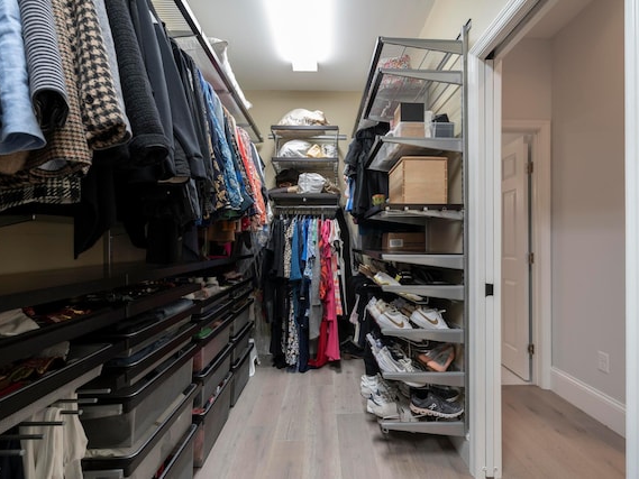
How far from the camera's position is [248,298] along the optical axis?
95.9 inches

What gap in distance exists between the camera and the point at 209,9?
2.07 meters

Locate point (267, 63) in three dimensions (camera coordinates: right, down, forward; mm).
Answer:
(-460, -1608, 2664)

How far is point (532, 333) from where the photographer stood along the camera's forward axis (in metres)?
2.22

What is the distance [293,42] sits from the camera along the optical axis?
2.36 meters

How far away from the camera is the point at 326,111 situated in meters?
3.11

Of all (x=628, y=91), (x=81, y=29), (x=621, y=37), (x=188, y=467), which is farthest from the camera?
(x=621, y=37)

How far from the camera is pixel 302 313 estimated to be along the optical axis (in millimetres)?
2549

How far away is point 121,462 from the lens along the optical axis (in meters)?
0.87

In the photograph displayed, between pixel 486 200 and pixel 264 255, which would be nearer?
pixel 486 200

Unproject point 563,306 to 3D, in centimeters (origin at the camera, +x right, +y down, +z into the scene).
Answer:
(181, 50, 204)

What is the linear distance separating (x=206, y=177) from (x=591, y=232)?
2.35 metres

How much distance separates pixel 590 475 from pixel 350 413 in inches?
48.0

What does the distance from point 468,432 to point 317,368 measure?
1423 millimetres

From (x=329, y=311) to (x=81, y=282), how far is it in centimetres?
194

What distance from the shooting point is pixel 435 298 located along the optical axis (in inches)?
64.2

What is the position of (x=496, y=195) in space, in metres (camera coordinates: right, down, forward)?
(0.83, -0.20, 1.30)

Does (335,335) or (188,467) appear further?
(335,335)

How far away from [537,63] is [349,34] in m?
1.47

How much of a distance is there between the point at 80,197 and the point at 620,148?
2563 millimetres

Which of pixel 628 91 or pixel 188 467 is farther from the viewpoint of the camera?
pixel 188 467

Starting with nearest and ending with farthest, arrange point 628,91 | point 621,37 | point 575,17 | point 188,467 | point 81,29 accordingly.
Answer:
point 81,29, point 628,91, point 188,467, point 621,37, point 575,17

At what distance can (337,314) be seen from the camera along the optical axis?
2.49 m
